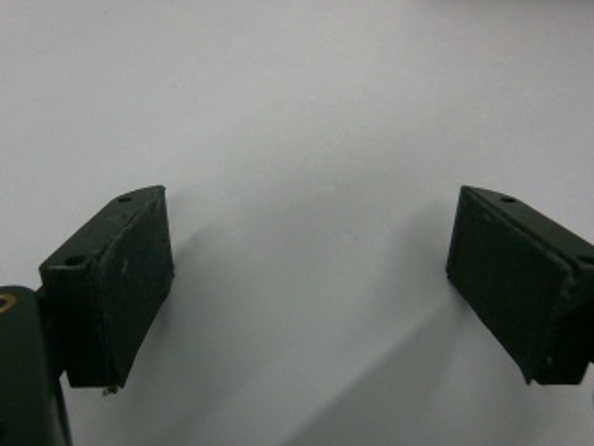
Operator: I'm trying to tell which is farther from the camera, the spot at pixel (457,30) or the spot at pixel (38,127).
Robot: the spot at pixel (457,30)
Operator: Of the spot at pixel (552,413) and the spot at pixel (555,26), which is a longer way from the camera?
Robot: the spot at pixel (555,26)
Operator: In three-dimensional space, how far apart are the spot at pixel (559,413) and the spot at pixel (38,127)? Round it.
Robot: roughly 17 cm
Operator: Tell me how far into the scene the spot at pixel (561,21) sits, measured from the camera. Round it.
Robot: roughly 16 cm
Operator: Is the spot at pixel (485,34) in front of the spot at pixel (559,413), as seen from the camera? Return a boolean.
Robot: false
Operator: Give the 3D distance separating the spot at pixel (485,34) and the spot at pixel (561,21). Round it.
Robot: roughly 3 cm
